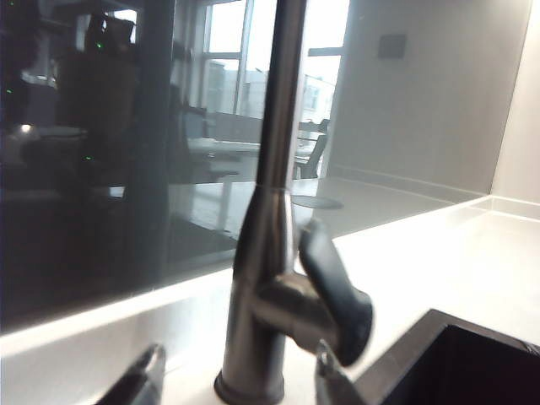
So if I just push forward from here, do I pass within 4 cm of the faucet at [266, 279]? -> No.
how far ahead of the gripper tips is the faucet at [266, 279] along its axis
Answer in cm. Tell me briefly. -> 11.9 cm more.
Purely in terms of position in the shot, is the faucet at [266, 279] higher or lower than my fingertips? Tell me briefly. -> In the shot, the faucet at [266, 279] appears higher than the fingertips.
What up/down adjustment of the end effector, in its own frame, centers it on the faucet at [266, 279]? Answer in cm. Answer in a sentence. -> It's 7.6 cm down.
